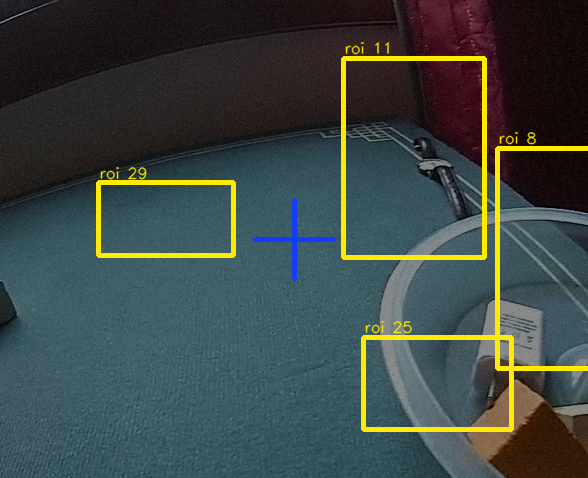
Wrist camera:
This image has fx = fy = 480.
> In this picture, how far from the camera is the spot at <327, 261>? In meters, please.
Looking through the camera, the spot at <327, 261> is about 0.297 m away.
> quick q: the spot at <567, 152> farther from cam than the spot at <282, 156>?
No.
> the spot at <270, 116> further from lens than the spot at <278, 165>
Yes.
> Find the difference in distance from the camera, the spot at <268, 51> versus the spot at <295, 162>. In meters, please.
Compared with the spot at <295, 162>, the spot at <268, 51> is farther from the lens by 0.100 m.
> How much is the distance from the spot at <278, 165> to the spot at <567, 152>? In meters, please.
The distance from the spot at <278, 165> to the spot at <567, 152> is 0.277 m.
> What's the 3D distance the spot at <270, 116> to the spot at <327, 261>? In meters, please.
The spot at <270, 116> and the spot at <327, 261> are 0.348 m apart.
